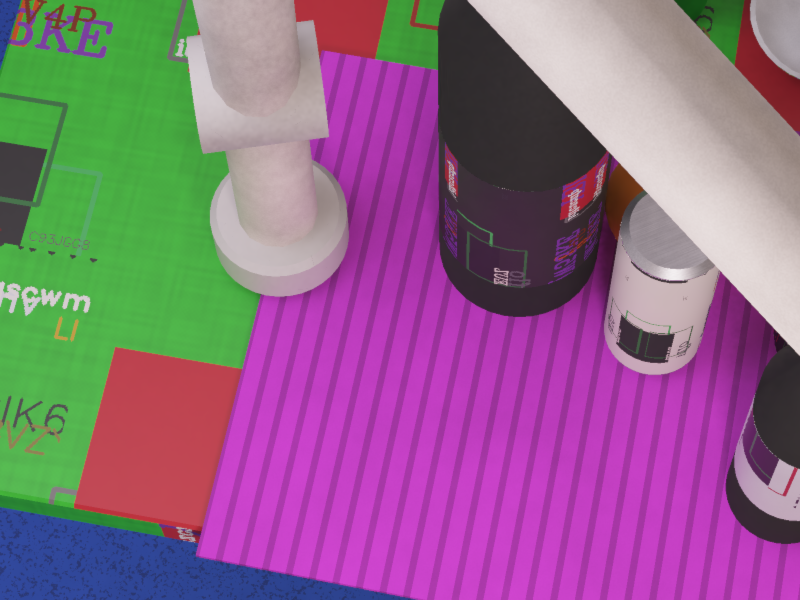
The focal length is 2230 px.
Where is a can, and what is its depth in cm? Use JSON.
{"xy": [657, 292], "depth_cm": 110.4}
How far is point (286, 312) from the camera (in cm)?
122.6
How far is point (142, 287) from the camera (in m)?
1.24
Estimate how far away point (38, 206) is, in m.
1.26
